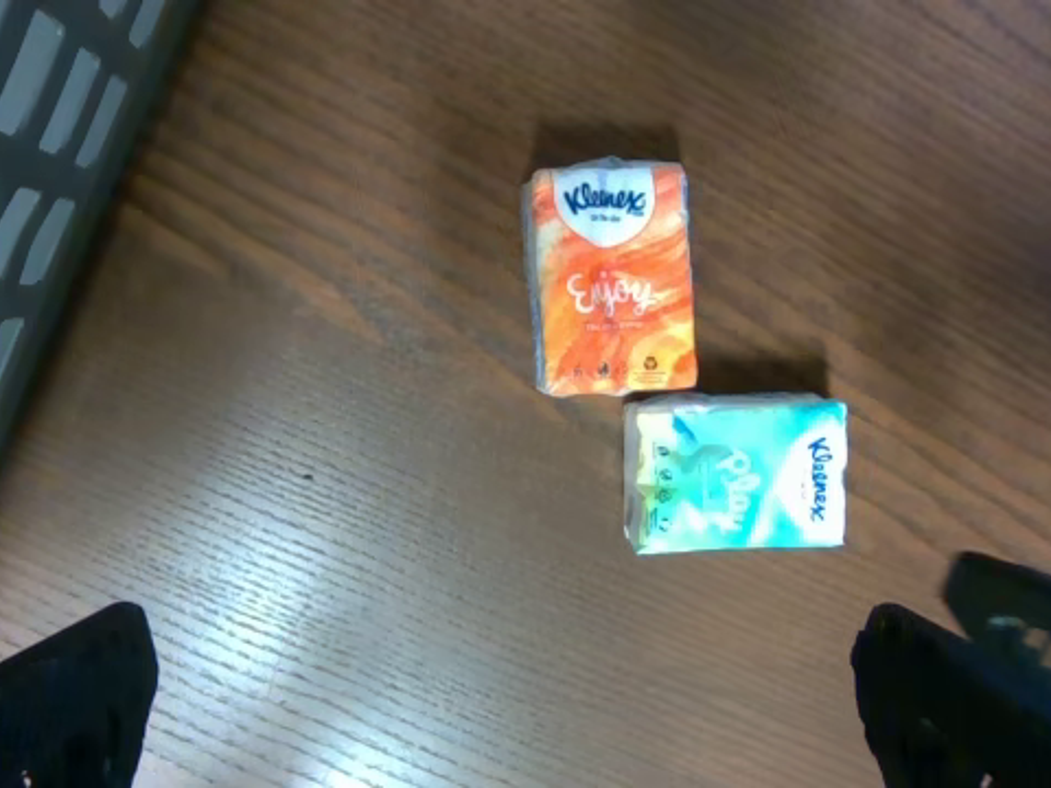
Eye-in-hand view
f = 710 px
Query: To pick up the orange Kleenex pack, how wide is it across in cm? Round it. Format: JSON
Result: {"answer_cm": 5}
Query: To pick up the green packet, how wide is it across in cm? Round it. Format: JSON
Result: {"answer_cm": 5}
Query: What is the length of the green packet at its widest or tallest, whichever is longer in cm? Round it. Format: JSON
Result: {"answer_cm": 7}
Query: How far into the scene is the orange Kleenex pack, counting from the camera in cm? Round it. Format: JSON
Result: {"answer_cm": 23}
